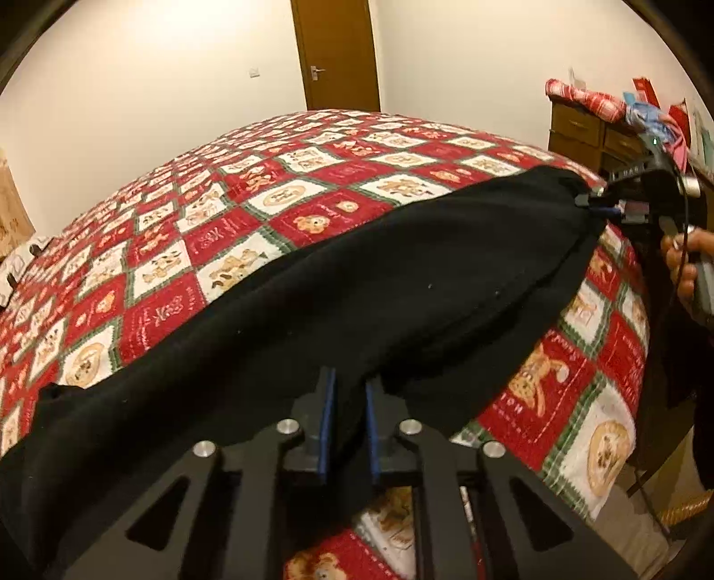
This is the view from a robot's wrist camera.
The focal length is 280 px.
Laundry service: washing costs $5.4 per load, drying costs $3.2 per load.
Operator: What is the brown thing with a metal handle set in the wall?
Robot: a closed door
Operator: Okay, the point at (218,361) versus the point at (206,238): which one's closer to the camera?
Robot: point at (218,361)
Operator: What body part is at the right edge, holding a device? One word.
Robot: Hand
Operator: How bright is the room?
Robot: The room is moderately lit, with the far wall brighter than the foreground.
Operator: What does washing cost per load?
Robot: $5.4
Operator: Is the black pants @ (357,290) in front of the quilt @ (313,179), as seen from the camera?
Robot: yes
